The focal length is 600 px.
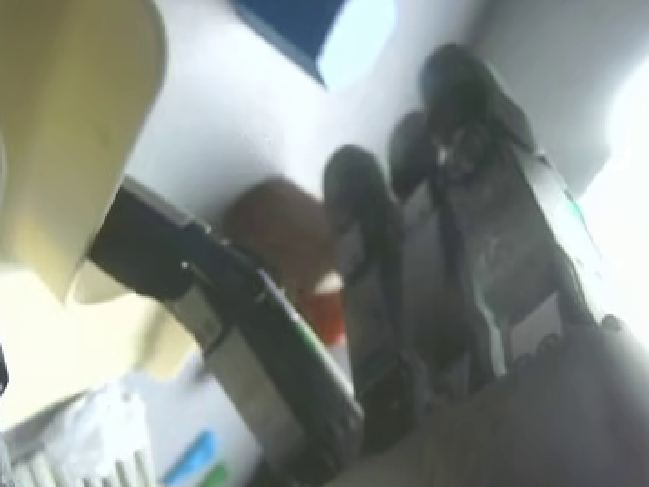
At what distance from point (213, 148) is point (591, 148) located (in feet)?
0.687

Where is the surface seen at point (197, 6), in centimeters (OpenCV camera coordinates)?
(-3.5, -6.6, 18.6)

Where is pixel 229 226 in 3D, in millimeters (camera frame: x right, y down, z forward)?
(-39, -6, 258)

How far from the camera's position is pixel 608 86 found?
314 millimetres

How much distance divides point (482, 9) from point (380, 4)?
17.4cm

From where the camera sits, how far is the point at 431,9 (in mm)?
293

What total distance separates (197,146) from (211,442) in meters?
0.274

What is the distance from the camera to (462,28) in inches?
12.88

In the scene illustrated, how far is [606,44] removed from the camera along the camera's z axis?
12.20 inches

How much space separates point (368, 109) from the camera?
0.302 meters

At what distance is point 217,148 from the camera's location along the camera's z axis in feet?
0.755

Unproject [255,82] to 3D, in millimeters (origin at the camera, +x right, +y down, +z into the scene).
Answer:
(-24, -55, 226)

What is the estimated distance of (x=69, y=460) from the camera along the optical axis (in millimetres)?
246

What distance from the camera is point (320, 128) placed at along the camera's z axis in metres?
0.278

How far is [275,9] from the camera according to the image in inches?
7.12

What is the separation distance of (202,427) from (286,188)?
21.1 centimetres
